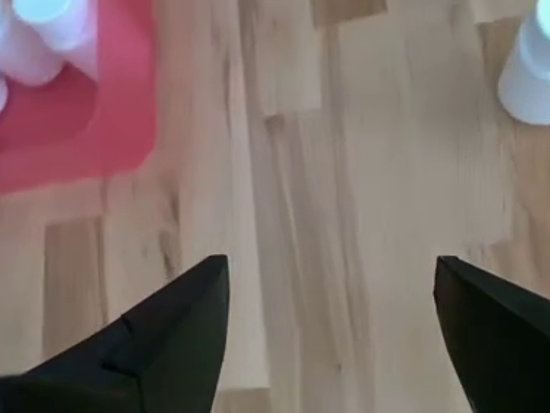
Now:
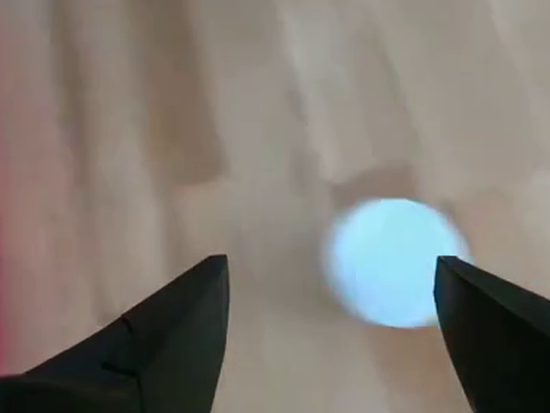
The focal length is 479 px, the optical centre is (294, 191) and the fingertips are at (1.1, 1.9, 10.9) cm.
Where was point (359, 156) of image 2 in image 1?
[504, 6]
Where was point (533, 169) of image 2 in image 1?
out of view
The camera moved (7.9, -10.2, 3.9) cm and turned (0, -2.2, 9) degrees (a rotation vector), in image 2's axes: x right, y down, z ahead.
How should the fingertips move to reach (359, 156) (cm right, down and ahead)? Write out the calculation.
Match in image 1: (504, 6)
Lens distortion: small
Corrected for the turn = (504, 6) rotated by (0, 2.2, -9) degrees = (494, -30)
Parallax in y = -30 − 156 = -186 px
Pixels from centre = -30 − 191 = -221 px
Depth = (focal length × move down − pixels from centre × move ahead) / parallax = (479 × (-10.2) − (-221) × 3.9) / (-186) = (-4885.8 − (-861.9)) / (-186) = -4023.9 / (-186) = 21.6 cm
Right of the camera = (x − centre x) × depth / focal length = (359 − 294) × 21.6 / 479 = 2.9 cm
Down from the camera = (y − centre y) × depth / focal length = (156 − 191) × 21.6 / 479 = -1.6 cm
From the fingertips = (right, down, depth) − fingertips = (2.9, -1.6, 21.6) − (1.1, 1.9, 10.9) = (1.8, -3.5, 10.7) cm
Between the fingers? no
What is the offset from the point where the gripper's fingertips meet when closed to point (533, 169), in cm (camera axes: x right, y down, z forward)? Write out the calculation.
Match in image 1: out of view, so can't triangulate
Estimated depth ≈ 19.2 cm
Right of the camera = (x − centre x) × depth / focal length = (533 − 294) × 19.2 / 479 = 9.6 cm
Down from the camera = (y − centre y) × depth / focal length = (169 − 191) × 19.2 / 479 = -0.9 cm
From the fingertips = (right, down, depth) − fingertips = (9.6, -0.9, 19.2) − (1.1, 1.9, 10.9) = (8.5, -2.8, 8.3) cm
Between the fingers? no
